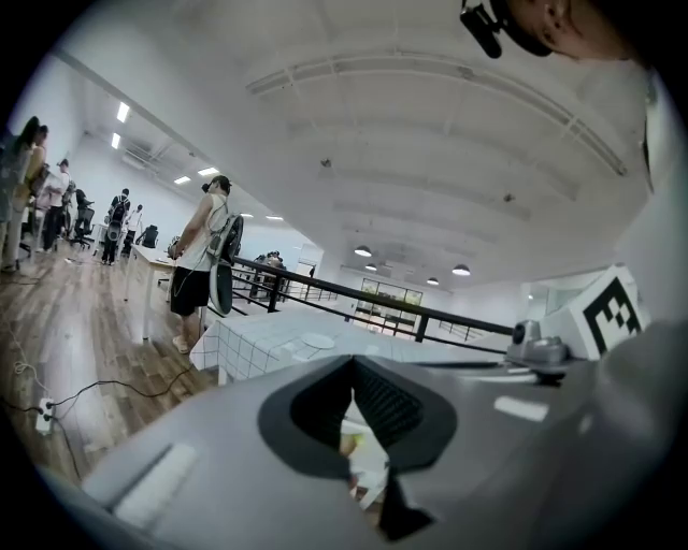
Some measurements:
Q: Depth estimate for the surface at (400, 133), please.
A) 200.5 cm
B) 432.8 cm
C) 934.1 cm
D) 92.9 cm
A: A
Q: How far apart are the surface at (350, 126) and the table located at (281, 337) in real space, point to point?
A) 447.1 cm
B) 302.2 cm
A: B
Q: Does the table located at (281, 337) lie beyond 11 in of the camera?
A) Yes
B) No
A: A
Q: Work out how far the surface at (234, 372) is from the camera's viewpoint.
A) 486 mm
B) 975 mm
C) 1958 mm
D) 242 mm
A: A
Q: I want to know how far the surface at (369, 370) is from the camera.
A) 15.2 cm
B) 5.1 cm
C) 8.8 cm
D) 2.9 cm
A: C
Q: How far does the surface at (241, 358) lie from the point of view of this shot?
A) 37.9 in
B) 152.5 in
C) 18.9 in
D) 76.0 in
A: C
